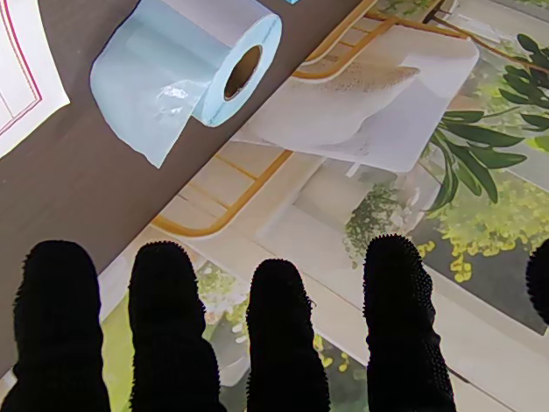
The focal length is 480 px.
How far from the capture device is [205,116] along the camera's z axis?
12.77 inches

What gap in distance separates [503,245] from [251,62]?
380 mm

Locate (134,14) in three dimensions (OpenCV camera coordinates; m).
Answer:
(-0.085, -0.116, 0.295)

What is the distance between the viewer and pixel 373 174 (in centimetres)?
59.3

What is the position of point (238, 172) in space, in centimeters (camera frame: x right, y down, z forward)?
(-4.3, -4.1, 58.6)

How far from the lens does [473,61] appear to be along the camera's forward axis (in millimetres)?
678

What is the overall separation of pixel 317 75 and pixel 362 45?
9.0 centimetres

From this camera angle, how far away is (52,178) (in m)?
0.326

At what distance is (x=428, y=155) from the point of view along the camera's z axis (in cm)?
60.5

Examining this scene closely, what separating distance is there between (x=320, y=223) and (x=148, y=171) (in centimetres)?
20.4

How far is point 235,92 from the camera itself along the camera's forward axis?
35.2cm

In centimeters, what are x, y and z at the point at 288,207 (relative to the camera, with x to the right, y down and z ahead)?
(1.7, 0.2, 56.8)

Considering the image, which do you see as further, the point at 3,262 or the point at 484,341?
the point at 484,341

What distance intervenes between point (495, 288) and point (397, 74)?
1.018ft

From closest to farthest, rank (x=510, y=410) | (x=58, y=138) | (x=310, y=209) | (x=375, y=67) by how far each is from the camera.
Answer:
1. (x=58, y=138)
2. (x=510, y=410)
3. (x=310, y=209)
4. (x=375, y=67)

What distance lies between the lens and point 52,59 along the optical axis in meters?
0.259

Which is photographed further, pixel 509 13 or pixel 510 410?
pixel 509 13

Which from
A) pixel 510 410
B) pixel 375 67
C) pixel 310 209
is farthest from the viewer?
pixel 375 67

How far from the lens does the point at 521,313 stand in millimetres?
518

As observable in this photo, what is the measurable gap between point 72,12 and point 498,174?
20.33 inches

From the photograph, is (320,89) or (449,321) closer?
(449,321)

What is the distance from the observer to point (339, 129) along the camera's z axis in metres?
0.611

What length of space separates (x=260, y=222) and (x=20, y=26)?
1.193 ft
